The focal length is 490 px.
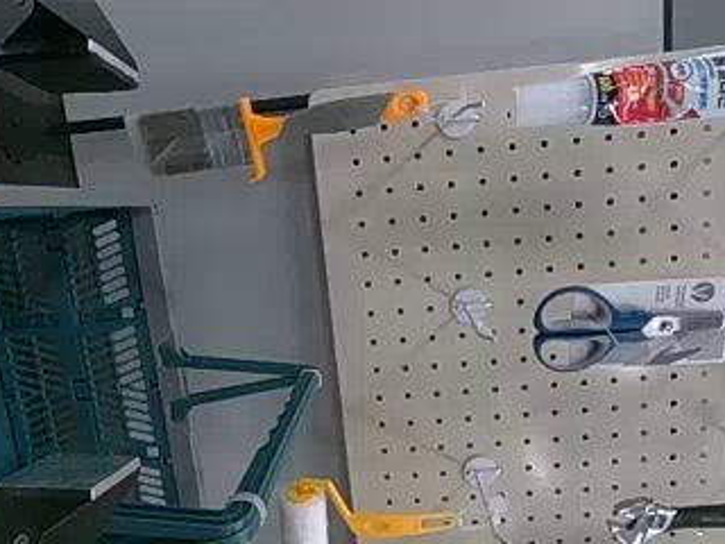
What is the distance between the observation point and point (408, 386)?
0.490 m

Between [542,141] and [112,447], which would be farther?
[542,141]

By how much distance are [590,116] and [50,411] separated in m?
0.479

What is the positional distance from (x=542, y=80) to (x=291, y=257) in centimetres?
29.5

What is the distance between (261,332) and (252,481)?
317 mm

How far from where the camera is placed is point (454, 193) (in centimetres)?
45.8

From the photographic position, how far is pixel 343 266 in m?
0.479

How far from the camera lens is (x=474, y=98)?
17.57 inches

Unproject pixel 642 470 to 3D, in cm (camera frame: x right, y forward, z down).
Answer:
(28.4, 48.3, 20.2)

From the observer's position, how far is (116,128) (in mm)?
499

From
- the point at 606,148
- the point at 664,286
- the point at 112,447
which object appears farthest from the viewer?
the point at 606,148

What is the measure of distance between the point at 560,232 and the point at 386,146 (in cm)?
18.2

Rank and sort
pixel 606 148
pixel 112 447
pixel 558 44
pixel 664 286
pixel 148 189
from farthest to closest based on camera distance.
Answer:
pixel 148 189 > pixel 558 44 > pixel 606 148 > pixel 112 447 > pixel 664 286

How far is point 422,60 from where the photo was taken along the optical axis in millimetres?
480

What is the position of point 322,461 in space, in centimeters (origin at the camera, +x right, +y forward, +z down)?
(-4.4, 55.3, 21.4)

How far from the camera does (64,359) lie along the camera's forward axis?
40.0 centimetres

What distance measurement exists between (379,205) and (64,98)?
1.122 feet

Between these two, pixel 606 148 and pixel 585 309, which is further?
pixel 606 148

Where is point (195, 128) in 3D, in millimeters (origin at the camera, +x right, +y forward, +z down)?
(-129, 387, -112)

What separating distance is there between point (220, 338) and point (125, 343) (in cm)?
14.8

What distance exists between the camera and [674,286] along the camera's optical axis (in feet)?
1.203

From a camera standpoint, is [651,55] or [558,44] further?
[558,44]

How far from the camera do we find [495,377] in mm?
480
